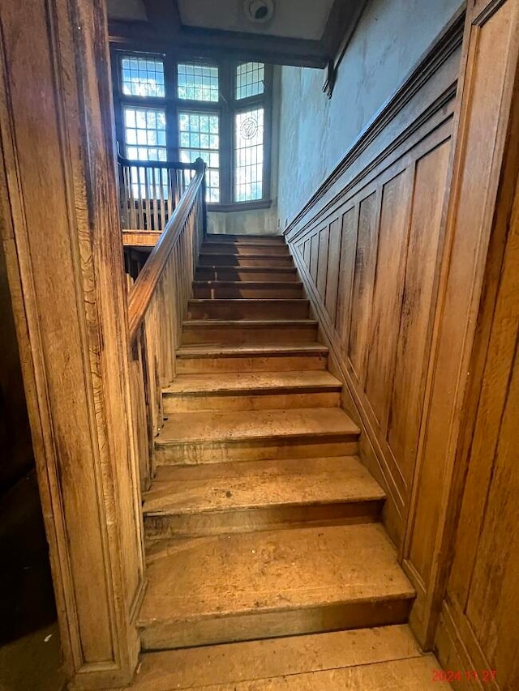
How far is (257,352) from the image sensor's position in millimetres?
2127

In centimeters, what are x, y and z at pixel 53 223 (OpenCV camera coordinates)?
(-47, -28, 68)

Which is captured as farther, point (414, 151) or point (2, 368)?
point (2, 368)

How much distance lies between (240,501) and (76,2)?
1.61 metres

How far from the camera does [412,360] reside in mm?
1196

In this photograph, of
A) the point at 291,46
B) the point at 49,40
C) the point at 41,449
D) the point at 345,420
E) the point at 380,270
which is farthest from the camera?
the point at 291,46

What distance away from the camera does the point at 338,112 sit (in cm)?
214

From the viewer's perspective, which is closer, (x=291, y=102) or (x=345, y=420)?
(x=345, y=420)

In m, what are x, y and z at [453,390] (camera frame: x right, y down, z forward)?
(0.59, 0.14, 0.90)

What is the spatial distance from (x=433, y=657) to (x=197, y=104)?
27.8ft

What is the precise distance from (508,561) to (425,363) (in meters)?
0.58

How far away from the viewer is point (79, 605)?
2.91 feet

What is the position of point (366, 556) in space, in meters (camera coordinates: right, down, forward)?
(0.44, 0.87, 1.22)

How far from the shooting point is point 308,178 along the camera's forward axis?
10.2 ft

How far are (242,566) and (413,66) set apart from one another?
2.00 m

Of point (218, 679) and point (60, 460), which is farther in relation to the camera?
point (218, 679)

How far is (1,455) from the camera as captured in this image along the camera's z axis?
1.84 metres

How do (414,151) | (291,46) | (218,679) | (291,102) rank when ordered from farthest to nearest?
(291,102) > (291,46) > (414,151) > (218,679)

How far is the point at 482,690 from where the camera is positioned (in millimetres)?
833

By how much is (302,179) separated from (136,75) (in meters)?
5.65

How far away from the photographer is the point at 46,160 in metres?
0.66

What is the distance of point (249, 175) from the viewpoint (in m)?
6.39

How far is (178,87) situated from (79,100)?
7715 mm
